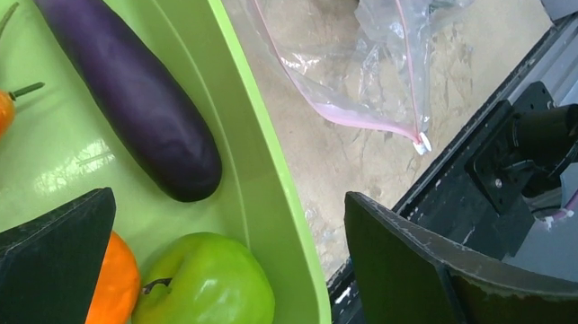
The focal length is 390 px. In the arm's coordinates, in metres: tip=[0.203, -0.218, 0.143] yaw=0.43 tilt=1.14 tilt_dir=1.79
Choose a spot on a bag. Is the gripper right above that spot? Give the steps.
Bag: pixel (351, 57)
Going straight down, the gripper lands at: (154, 213)
Offset right in the image ≈ 0.181 m
Offset up in the image ≈ 0.152 m
Image right, in the arm's axes = (cos(yaw), sin(yaw)) = (cos(0.43), sin(0.43)) = (0.909, 0.417)
Image up, in the arm's axes = (-sin(yaw), cos(yaw)) = (-0.417, 0.909)
Move = offset right * image right + offset up * image up = 0.181 * (0.909, 0.417) + 0.152 * (-0.417, 0.909) = (0.101, 0.214) m
New position = tip + move = (0.203, -0.218) + (0.101, 0.214) = (0.304, -0.004) m
Length of the move = sqrt(0.101^2 + 0.214^2) = 0.237 m
Lined up (within 0.02 m)? 0.237 >= 0.02, so no
